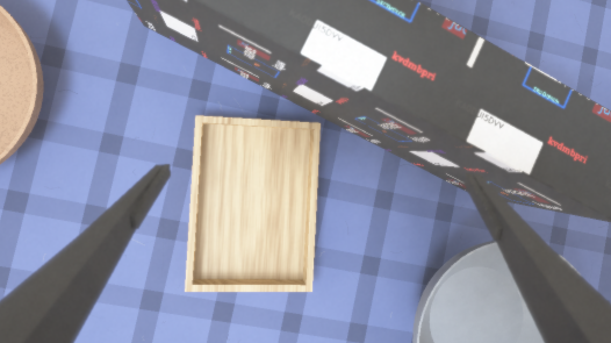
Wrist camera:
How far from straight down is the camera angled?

9°.

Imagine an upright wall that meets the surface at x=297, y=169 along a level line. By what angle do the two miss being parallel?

90°.

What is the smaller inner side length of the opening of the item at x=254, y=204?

6.8 centimeters.

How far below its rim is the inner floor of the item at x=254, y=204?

1.3 centimeters.

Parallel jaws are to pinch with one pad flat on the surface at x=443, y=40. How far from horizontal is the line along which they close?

90°.

